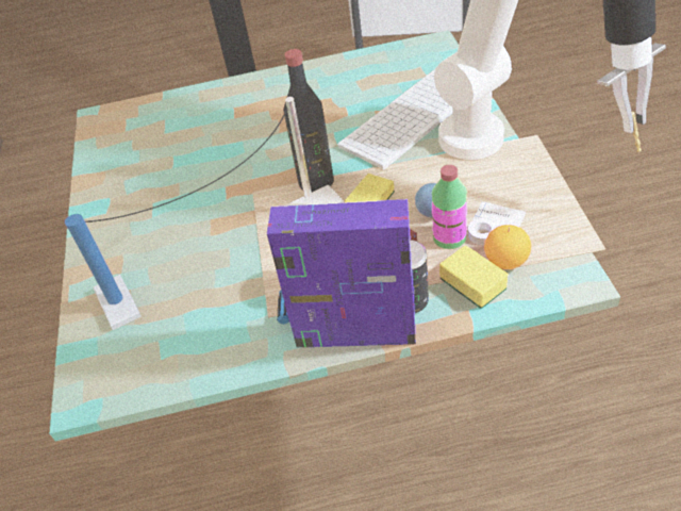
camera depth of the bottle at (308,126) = 1.37 metres
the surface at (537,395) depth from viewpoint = 2.15 metres
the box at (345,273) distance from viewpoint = 1.08 metres
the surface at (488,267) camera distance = 1.24 metres
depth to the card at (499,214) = 1.38 metres
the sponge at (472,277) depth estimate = 1.23 metres
